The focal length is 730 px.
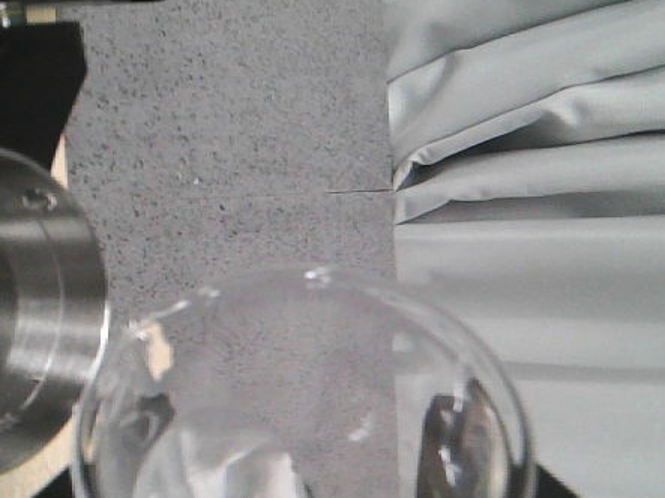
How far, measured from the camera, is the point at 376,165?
1.820ft

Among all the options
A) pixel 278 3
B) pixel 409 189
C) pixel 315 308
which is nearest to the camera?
pixel 315 308

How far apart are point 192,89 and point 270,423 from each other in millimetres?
275

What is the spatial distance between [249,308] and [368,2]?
42.8 cm

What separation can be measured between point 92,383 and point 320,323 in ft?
0.224

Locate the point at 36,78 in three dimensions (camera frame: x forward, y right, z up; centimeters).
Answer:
(12.1, -4.9, 2.8)

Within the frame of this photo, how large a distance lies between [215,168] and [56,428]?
11.49 inches

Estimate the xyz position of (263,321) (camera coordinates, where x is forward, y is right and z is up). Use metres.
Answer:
(0.170, -0.016, -0.017)

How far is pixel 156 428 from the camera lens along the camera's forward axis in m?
0.102

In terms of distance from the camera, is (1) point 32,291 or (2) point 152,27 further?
(2) point 152,27

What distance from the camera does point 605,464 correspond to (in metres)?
0.540

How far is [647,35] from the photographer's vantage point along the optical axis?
46.0 cm

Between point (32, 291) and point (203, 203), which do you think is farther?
point (203, 203)

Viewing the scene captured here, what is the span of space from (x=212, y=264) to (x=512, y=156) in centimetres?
24.2

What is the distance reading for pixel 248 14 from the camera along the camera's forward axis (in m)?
0.423

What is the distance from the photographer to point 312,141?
47.9 cm

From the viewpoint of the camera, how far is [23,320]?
0.124 m

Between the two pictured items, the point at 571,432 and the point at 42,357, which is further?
the point at 571,432

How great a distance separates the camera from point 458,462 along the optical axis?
0.315 feet

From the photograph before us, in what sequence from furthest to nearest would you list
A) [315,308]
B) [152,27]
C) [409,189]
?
1. [409,189]
2. [152,27]
3. [315,308]

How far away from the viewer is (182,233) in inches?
14.59

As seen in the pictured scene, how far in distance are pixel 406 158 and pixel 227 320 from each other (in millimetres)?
416

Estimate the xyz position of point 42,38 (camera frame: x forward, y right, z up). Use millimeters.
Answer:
(120, -47, 35)
